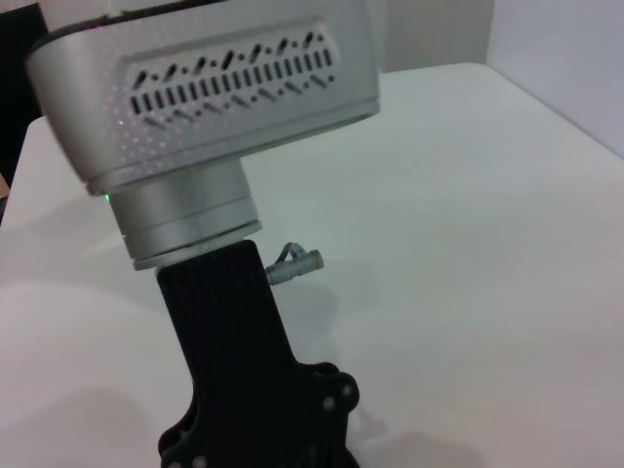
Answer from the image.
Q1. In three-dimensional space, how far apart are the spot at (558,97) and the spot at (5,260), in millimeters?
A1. As the crow flies, the spot at (558,97) to the spot at (5,260) is 577 millimeters.

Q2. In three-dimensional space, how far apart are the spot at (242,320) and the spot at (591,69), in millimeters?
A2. As the crow flies, the spot at (242,320) to the spot at (591,69) is 527 millimeters.

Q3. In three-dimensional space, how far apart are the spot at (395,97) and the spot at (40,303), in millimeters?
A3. As the crow flies, the spot at (395,97) to the spot at (40,303) is 462 millimeters.

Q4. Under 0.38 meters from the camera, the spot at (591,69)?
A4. Nope.

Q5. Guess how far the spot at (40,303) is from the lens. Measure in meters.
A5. The spot at (40,303) has a depth from the camera of 0.439 meters.

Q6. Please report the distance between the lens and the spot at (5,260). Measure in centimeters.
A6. Seen from the camera, the spot at (5,260) lies at a depth of 48.0 centimeters.

